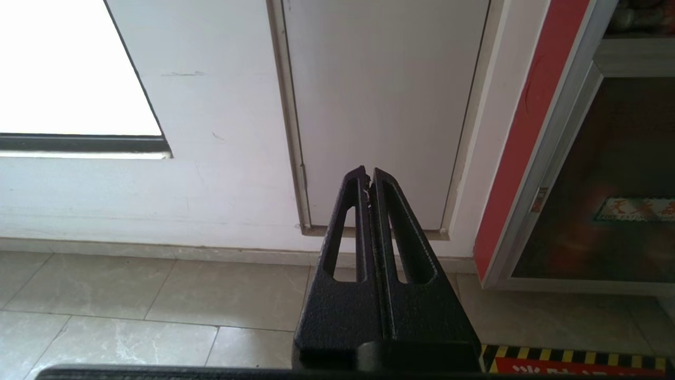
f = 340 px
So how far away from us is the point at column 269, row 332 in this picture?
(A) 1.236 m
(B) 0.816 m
A
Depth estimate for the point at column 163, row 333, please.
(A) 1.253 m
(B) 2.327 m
A
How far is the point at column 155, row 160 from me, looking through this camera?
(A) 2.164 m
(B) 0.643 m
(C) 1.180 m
C
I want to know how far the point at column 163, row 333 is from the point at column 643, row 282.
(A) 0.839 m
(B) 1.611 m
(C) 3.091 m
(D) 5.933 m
B
